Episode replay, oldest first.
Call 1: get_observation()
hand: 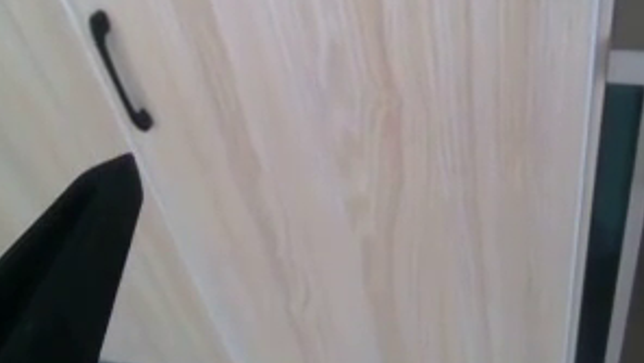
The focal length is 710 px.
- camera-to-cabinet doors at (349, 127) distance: 59.4 cm.
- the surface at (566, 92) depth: 51.0 cm.
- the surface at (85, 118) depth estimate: 69.1 cm.
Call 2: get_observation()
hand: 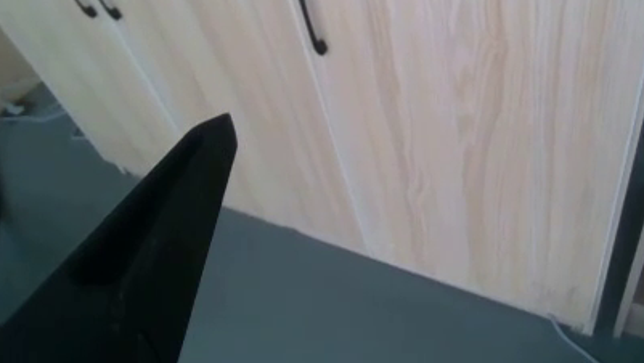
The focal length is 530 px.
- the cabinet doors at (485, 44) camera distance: 55.6 cm.
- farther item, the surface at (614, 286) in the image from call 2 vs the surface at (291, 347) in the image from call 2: The surface at (291, 347) in the image from call 2.
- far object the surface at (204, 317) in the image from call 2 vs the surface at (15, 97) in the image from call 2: The surface at (15, 97) in the image from call 2.
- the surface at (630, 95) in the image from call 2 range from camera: 51.2 cm.
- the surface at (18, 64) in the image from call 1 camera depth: 67.0 cm.
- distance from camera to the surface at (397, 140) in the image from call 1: 58.8 cm.
